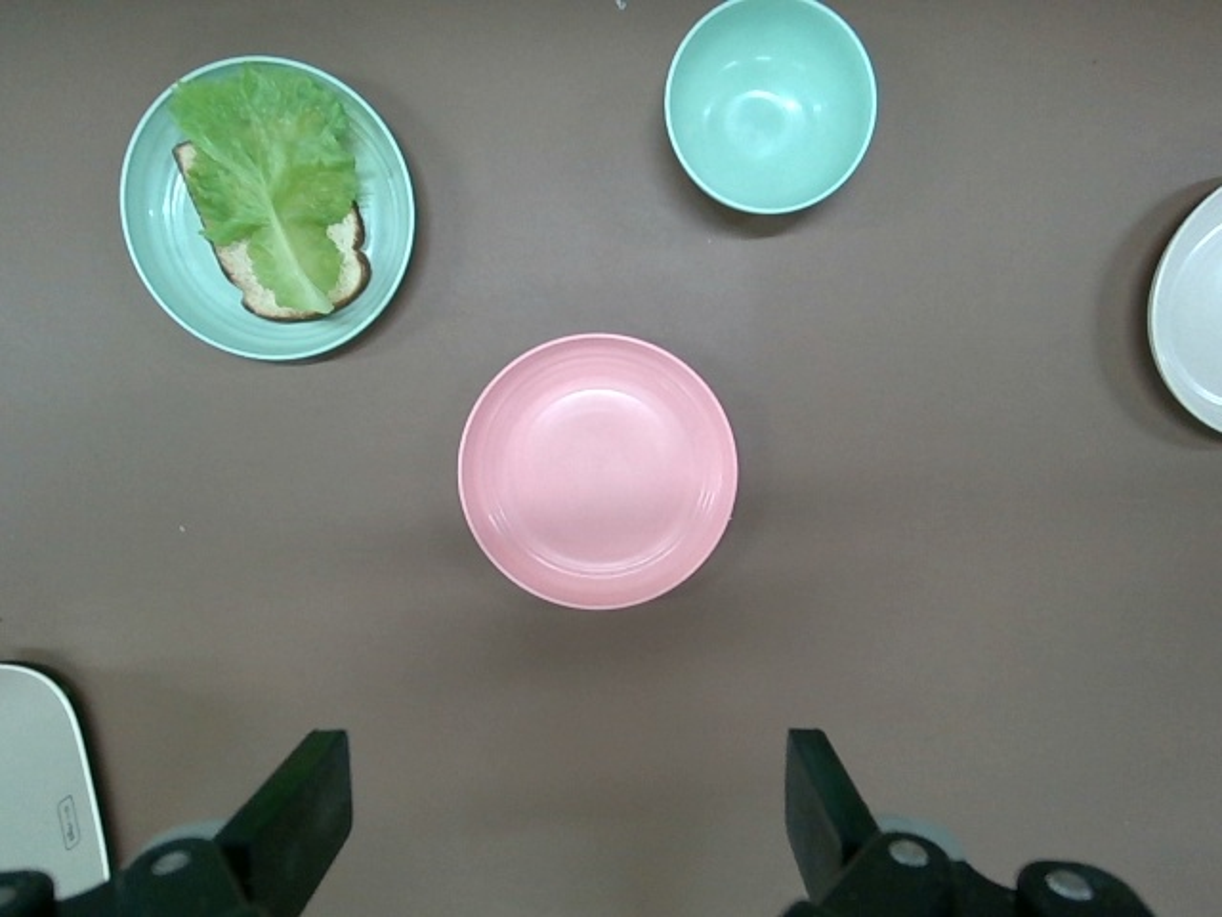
The way the green plate @ x=172, y=256 must go, vertically in the frame, to land at the pink plate @ x=596, y=457 is down.
With the green plate @ x=172, y=256 as the reference, the pink plate @ x=596, y=457 lies to the right in the picture.
Taking the green bowl @ x=770, y=85 as reference, the green plate @ x=172, y=256 appears on the left side in the photo.
The way the green bowl @ x=770, y=85 must go, vertically in the frame, to land at the green plate @ x=172, y=256 is down.
